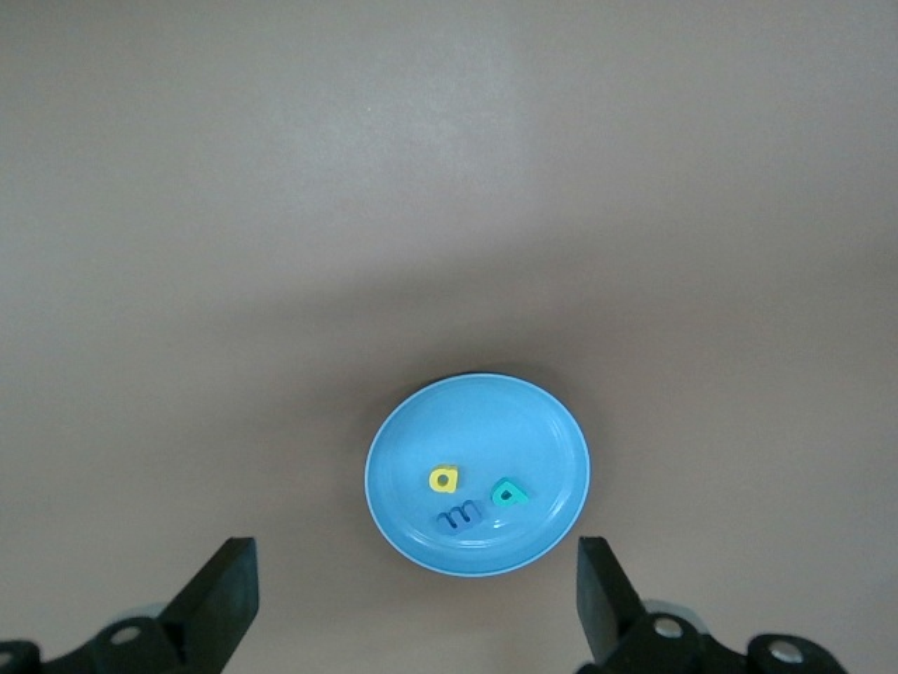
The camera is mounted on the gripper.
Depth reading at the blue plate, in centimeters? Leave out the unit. 49.4
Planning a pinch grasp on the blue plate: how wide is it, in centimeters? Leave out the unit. 19.6
